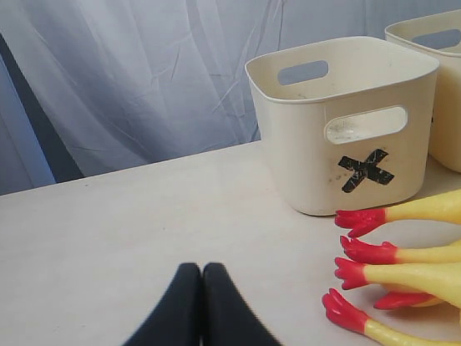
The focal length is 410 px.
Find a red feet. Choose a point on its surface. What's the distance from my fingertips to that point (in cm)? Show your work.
Where the fingertips would meet: at (204, 291), depth ≈ 12.0 cm
Red feet: at (341, 312), depth ≈ 32.2 cm
Forward = object depth - fingertip depth = 32.2 - 12.0 = 20.2 cm
Right of the fingertips ≈ 11.0 cm
Down from the fingertips ≈ 7.0 cm
Distance = √(forward² + right² + down²) = √(20.2² + 11.0² + 7.0²) = 24.0 cm
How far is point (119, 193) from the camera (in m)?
0.629
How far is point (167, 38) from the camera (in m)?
0.762
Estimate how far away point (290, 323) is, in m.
0.352
